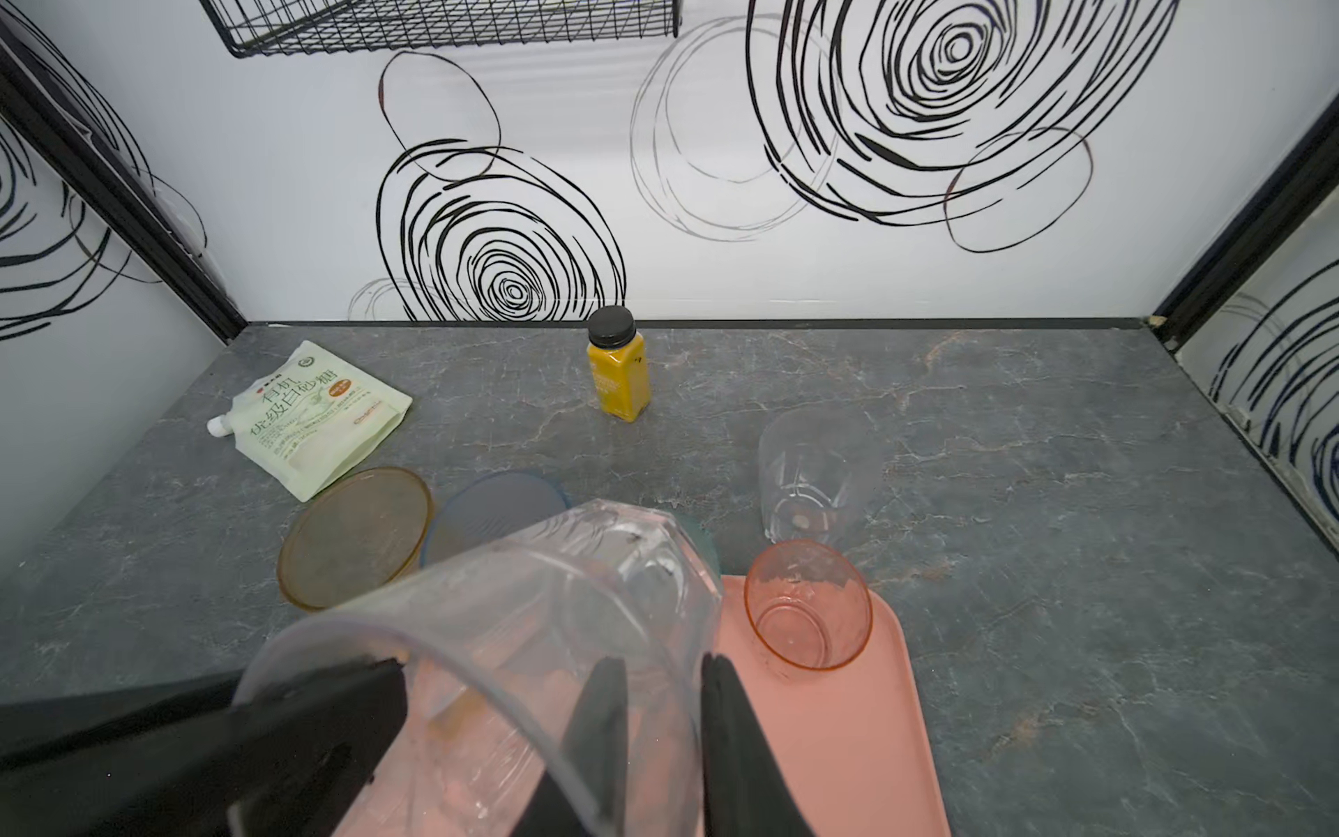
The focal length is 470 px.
Q1. I'm about to grab the yellow bottle. How wide is it in inches? Don't use digits.
A1. two inches

Q2. Roughly how long would you say the yellow bottle is in inches? Don't use digits.
A2. four inches

Q3. Is it the yellow bottle or the tray that's closer to the camera?
A3. the tray

Q4. How far from the yellow bottle seen at column 616, row 350 is the tray seen at column 844, row 725 in inches? Don't use digits.
A4. twelve inches

